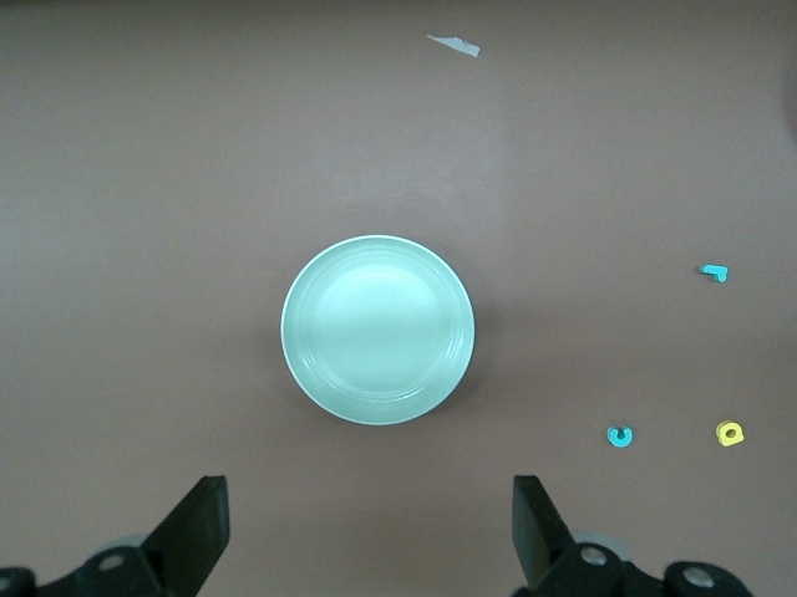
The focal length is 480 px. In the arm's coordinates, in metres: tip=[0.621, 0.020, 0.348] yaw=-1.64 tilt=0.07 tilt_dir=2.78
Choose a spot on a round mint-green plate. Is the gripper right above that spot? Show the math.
Round mint-green plate: pixel (377, 328)
Spot straight below the gripper: (399, 311)
Gap right in the picture ≈ -0.023 m
Gap up in the picture ≈ -0.019 m
Picture right, in the arm's axes = (cos(yaw), sin(yaw)) = (cos(-1.64), sin(-1.64)) = (-0.069, -0.998)
Picture up, in the arm's axes = (-sin(yaw), cos(yaw)) = (0.998, -0.069)
Move = gap right × picture right + gap up × picture up = -0.023 × (-0.069, -0.998) + (-0.019) × (0.998, -0.069) = (-0.017, 0.024) m
New position = tip + move = (0.621, 0.020) + (-0.017, 0.024) = (0.604, 0.044) m
Distance to move = √((-0.017)² + 0.024²) = 0.029 m
Lined up (within 0.02 m)? 0.029 ≥ 0.02, so no
